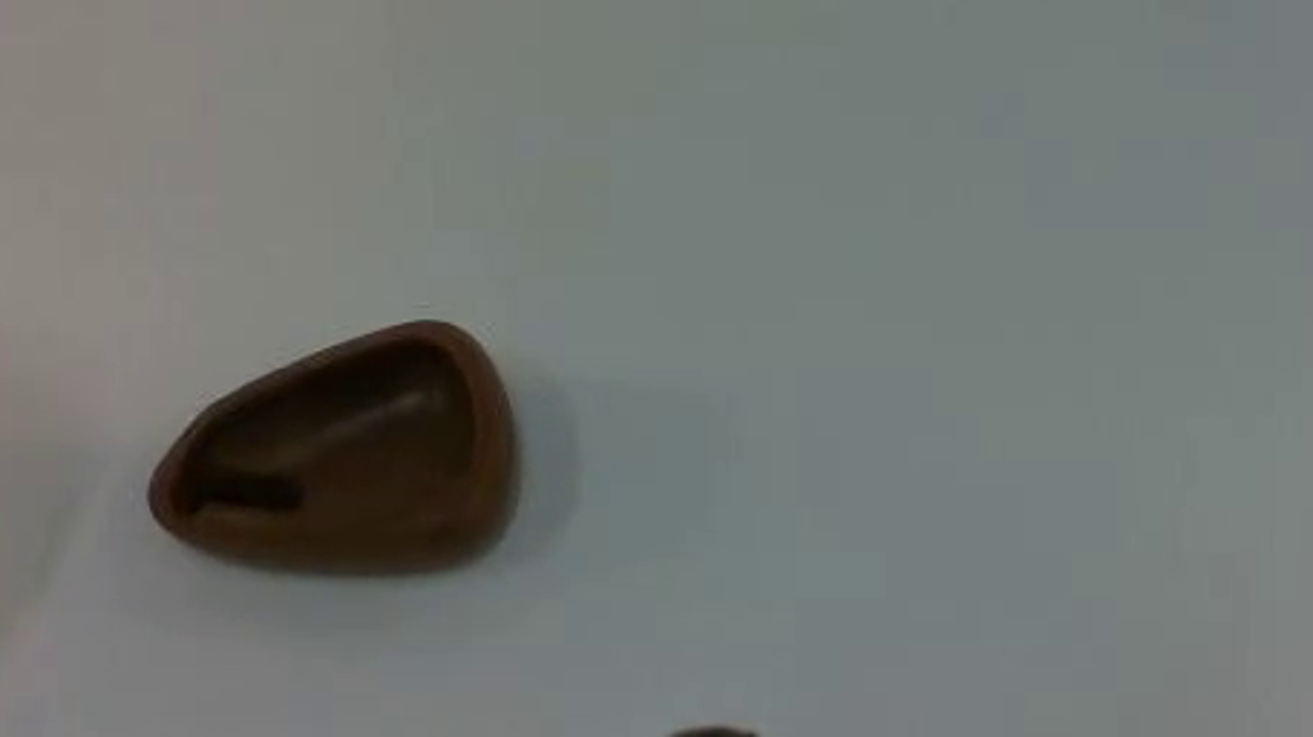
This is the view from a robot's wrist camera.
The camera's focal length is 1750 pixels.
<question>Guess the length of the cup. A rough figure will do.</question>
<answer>At its longest, the cup measures roughly 9 centimeters.</answer>
